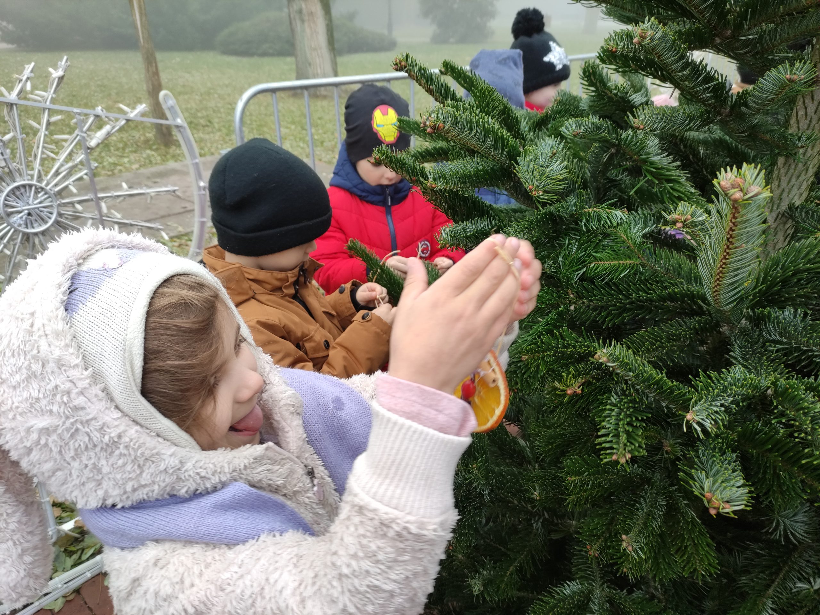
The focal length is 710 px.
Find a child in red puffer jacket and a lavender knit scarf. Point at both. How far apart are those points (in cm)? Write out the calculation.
Child in red puffer jacket: at (376, 197), depth ≈ 167.5 cm
Lavender knit scarf: at (241, 499), depth ≈ 71.7 cm
Difference across the image ≈ 46.4 cm
Depth difference = 167.5 - 71.7 = 95.8 cm
Total distance = √(difference across the image² + depth difference²) = √(46.4² + 95.8²) = 106.4 cm
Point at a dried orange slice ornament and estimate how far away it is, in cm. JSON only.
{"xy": [486, 393], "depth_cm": 70.7}
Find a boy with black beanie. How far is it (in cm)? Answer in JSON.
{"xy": [284, 266], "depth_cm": 122.1}
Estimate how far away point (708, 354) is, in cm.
67.1
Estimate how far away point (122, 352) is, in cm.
67.0
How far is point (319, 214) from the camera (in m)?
1.23
